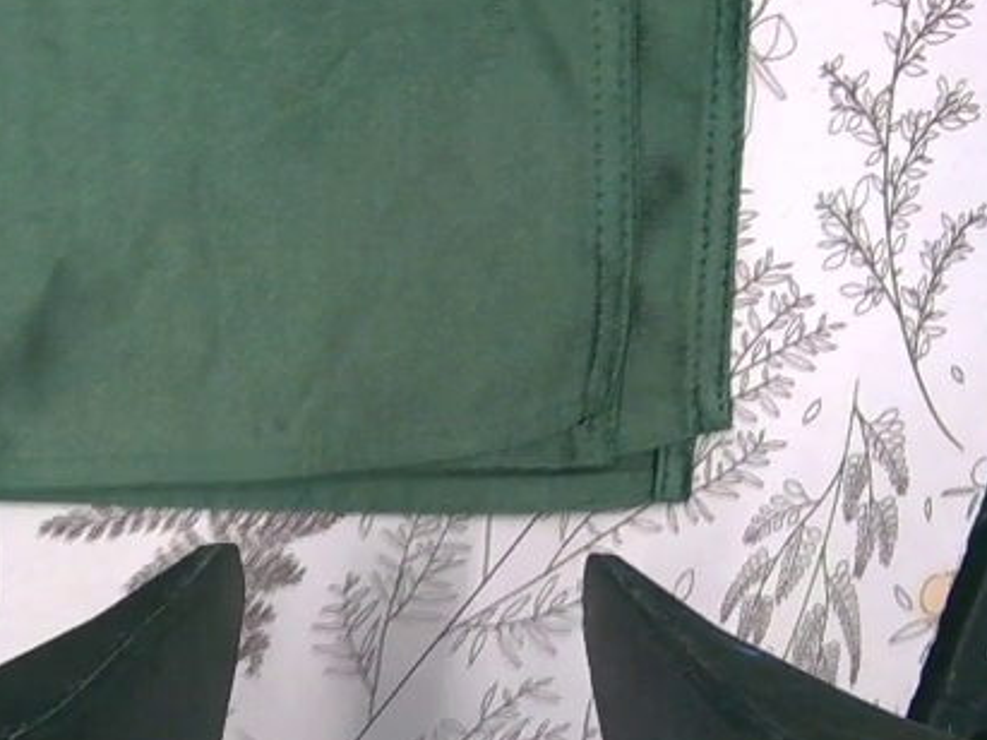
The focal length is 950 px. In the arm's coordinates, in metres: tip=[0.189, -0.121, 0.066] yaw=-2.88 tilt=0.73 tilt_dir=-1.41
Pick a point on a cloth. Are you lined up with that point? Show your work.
Cloth: at (274, 191)
Going straight down, the gripper lands at: (392, 508)
Offset right in the image ≈ -0.023 m
Offset up in the image ≈ 0.064 m
Image right, in the arm's axes = (cos(yaw), sin(yaw)) = (cos(-2.88), sin(-2.88)) = (-0.966, -0.259)
Image up, in the arm's axes = (-sin(yaw), cos(yaw)) = (0.259, -0.966)
Move = offset right × image right + offset up × image up = -0.023 × (-0.966, -0.259) + 0.064 × (0.259, -0.966) = (0.039, -0.056) m
Target = tip + move = (0.189, -0.121) + (0.039, -0.056) = (0.228, -0.177) m
Distance to move = √(0.039² + (-0.056)²) = 0.068 m
Lined up (within 0.02 m)? 0.068 ≥ 0.02, so no
